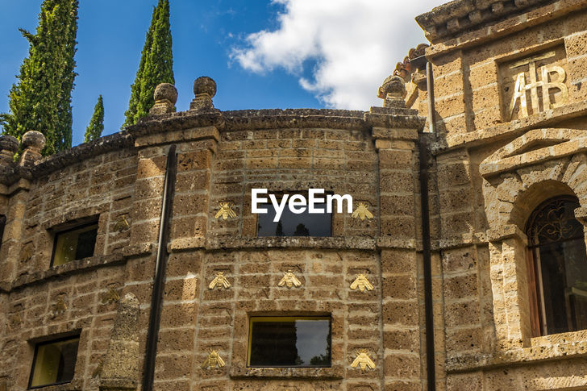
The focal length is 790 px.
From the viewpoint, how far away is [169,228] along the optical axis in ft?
43.9

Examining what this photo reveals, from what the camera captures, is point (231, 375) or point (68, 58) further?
point (68, 58)

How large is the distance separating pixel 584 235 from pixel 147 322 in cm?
681

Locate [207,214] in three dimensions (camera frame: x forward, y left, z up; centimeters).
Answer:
(1334, 140, -32)

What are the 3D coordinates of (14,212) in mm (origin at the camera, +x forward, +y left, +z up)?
(16099, 5367, -331)

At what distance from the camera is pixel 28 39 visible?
88.1 ft

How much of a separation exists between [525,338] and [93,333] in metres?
7.03

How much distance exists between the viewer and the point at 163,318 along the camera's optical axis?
1263cm

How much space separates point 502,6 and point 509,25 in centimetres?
36

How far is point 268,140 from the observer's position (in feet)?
45.0

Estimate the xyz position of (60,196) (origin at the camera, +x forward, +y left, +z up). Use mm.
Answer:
(15573, 4374, -17)

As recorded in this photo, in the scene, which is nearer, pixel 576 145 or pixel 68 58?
pixel 576 145

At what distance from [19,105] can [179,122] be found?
13.0m

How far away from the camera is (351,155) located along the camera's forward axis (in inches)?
529

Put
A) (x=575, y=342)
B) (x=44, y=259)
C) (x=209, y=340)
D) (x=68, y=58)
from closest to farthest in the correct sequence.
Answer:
1. (x=575, y=342)
2. (x=209, y=340)
3. (x=44, y=259)
4. (x=68, y=58)

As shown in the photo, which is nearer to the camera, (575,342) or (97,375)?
(575,342)

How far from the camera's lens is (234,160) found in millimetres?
13739

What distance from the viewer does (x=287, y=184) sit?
43.8 feet

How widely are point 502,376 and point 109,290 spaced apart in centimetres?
667

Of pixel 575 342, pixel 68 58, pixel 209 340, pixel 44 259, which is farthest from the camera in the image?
pixel 68 58

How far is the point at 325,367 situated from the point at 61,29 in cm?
1891

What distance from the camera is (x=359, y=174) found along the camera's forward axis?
524 inches

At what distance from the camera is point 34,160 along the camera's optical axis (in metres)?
16.6
